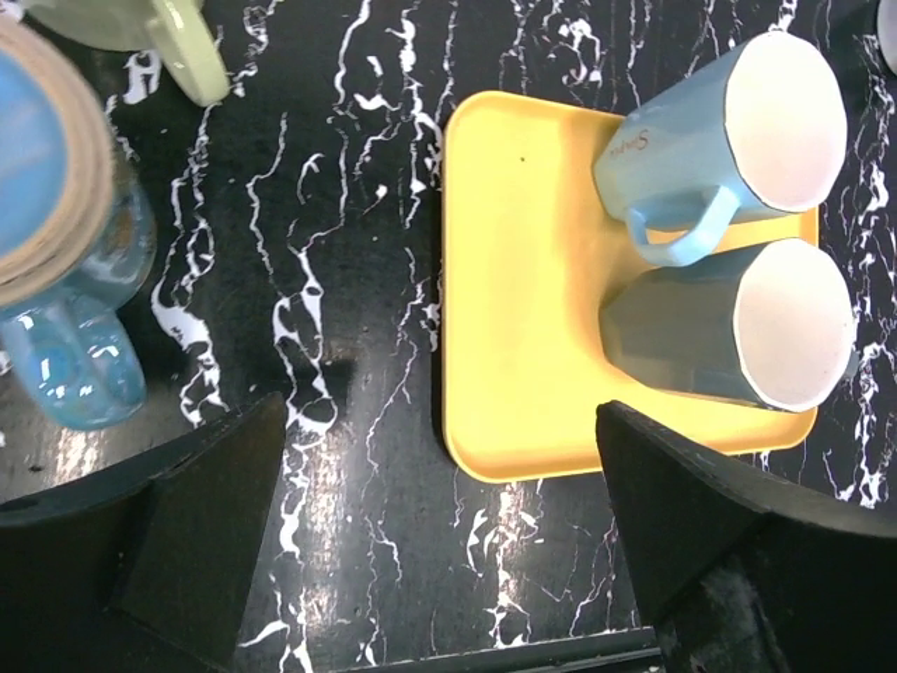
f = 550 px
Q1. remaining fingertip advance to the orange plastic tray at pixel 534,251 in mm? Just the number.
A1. 171

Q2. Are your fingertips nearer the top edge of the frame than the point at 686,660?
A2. yes

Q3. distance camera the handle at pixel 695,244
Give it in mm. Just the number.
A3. 250

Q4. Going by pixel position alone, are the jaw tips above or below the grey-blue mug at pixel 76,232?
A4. below

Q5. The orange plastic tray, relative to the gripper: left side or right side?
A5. right

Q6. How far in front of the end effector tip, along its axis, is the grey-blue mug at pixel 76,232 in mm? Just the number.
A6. 36

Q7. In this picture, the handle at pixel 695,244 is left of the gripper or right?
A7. right

